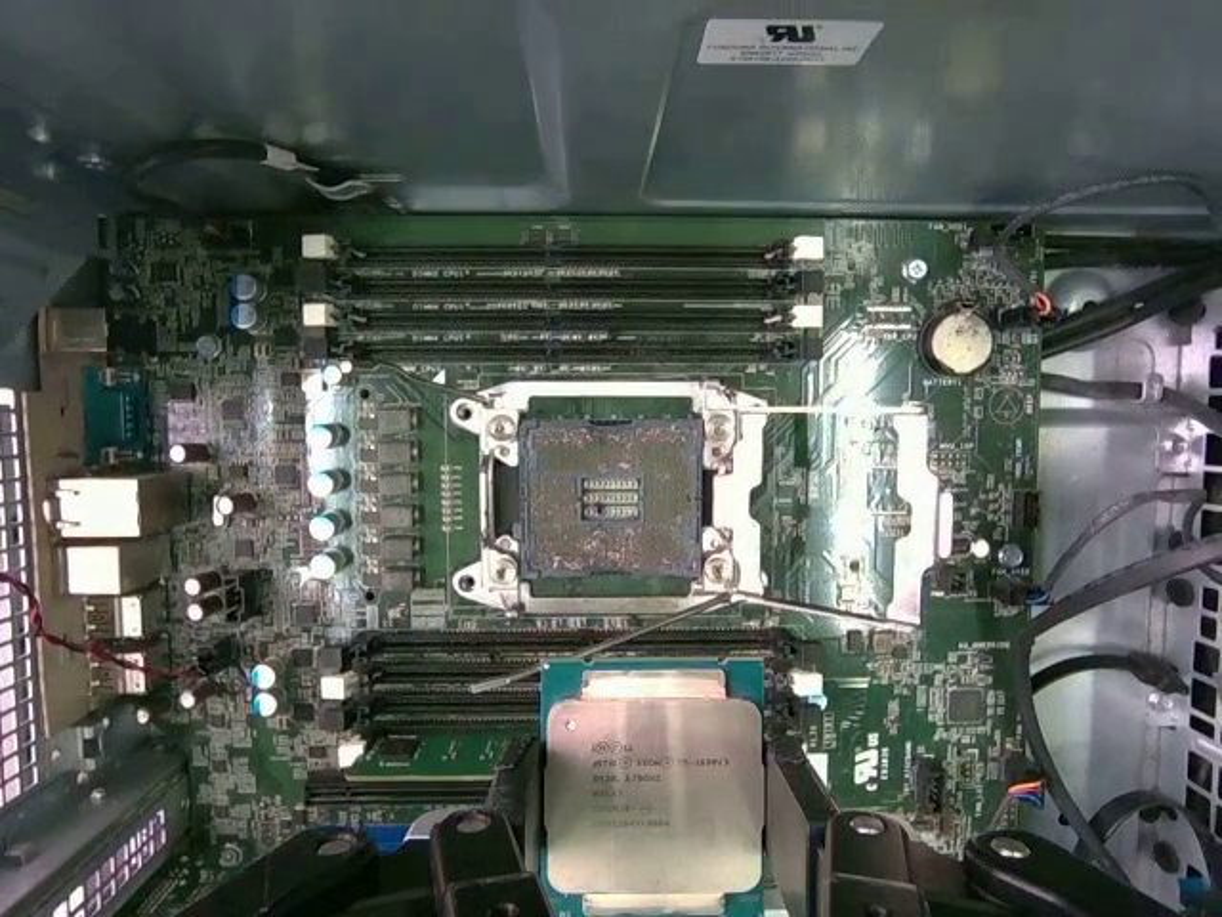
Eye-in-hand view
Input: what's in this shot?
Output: A gripper holds a CPU over a green motherboard inside a metal computer case, with the CPU socket empty and its metal frame open.
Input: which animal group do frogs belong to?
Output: Frogs are amphibians.
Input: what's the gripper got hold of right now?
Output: A CPU
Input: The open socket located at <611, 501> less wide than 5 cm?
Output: No.
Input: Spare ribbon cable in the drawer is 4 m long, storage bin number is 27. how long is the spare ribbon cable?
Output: 4 m
